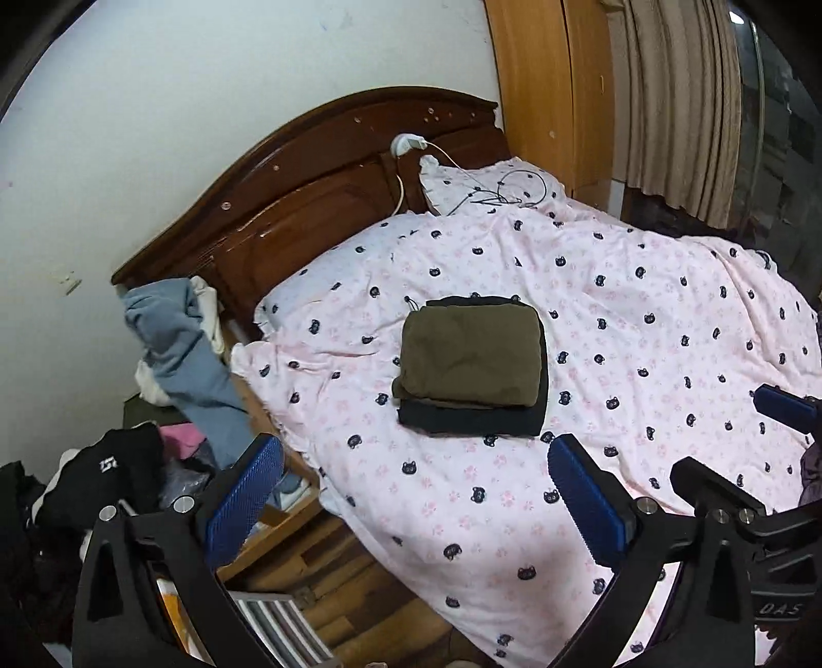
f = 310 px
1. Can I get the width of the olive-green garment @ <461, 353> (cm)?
27.8cm
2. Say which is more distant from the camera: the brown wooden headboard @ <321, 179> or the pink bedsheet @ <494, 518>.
The brown wooden headboard
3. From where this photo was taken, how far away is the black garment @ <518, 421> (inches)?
22.0in
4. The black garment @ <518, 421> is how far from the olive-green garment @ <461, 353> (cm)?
17.2cm
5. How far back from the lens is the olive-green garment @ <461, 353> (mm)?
611mm
